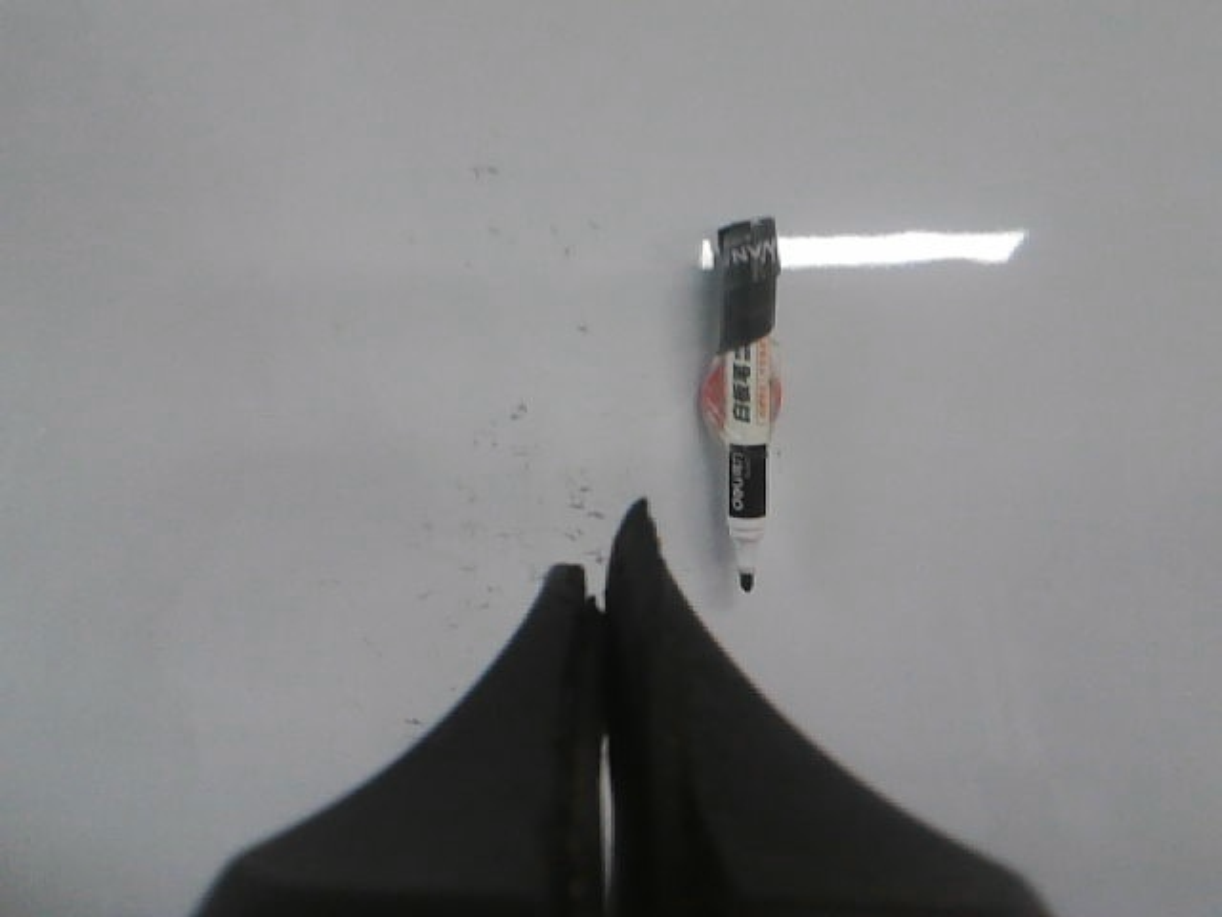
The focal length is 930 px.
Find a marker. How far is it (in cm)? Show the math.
Position in the image: (739, 392)
Edge pixels: (701, 405), (779, 405)
Size in the image = 779 - 701 = 78 px
True size: about 2.8 cm
Depth = focal length * true size / size in the image = 930 * 2.8 / 78 = 33.4 cm
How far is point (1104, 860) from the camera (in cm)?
37.7
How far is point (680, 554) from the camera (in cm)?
36.4
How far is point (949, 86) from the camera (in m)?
0.335
